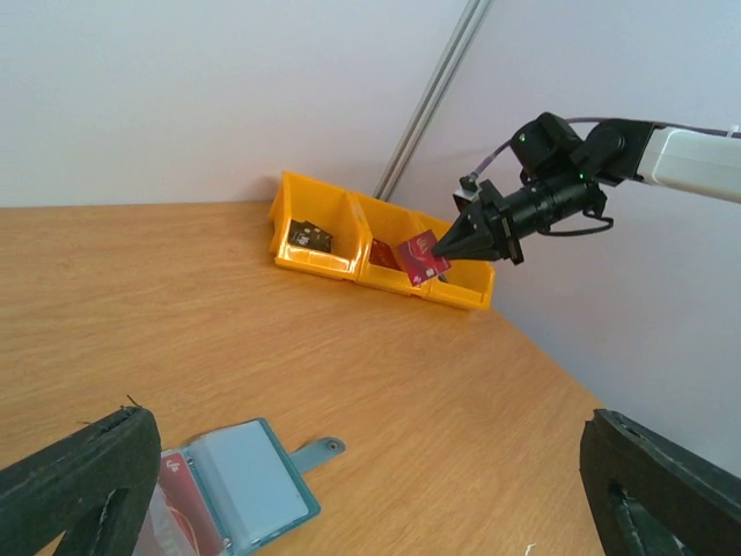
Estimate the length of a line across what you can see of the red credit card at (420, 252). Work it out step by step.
Actual span ≈ 6.1 cm
Edge pixels: (413, 237), (433, 277)
Span in the image = √((433 - 413)² + (277 - 237)²) = 45 px
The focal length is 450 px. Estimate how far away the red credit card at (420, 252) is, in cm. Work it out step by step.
Distance from the camera = focal length · actual span / span in the image = 450 · 6.1 / 45 = 61.0 cm
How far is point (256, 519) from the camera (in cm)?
34.0
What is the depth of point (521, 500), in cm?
48.9
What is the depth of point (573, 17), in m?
0.716
